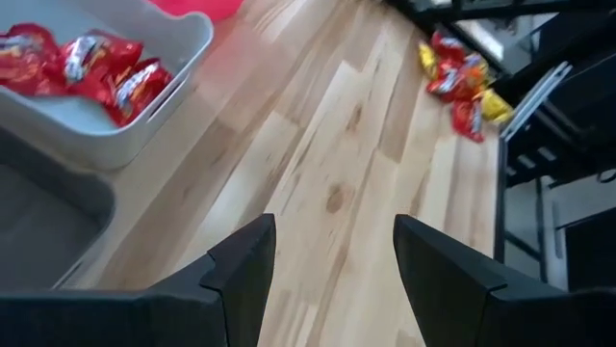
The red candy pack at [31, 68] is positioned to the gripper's left.
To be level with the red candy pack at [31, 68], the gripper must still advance 6.1 in.
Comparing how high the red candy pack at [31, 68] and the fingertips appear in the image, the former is higher.
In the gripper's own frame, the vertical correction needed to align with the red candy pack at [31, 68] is 2.0 in up.
